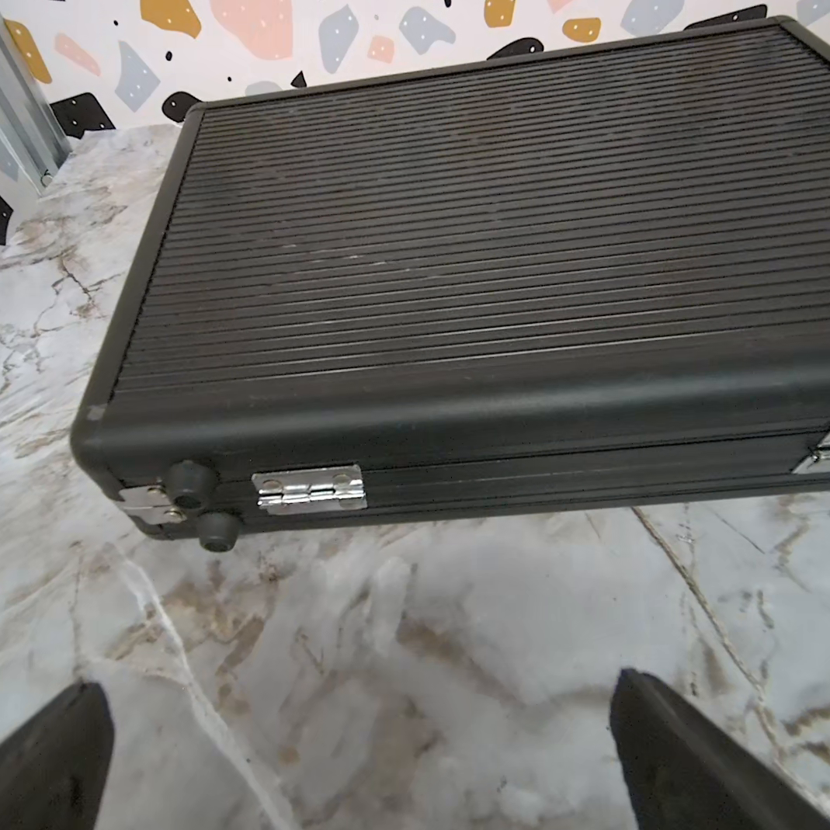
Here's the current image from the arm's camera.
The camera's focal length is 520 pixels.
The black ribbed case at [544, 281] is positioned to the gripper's right.
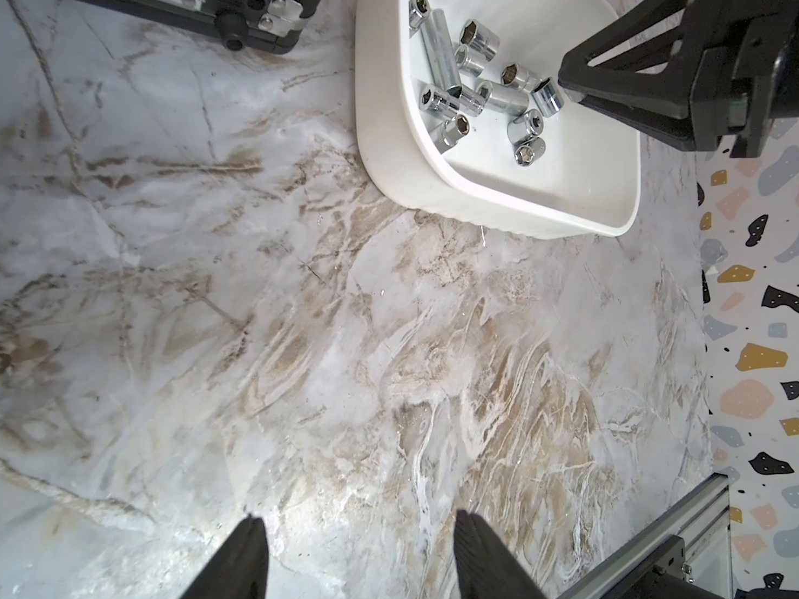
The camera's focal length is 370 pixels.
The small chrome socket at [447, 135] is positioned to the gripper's right.
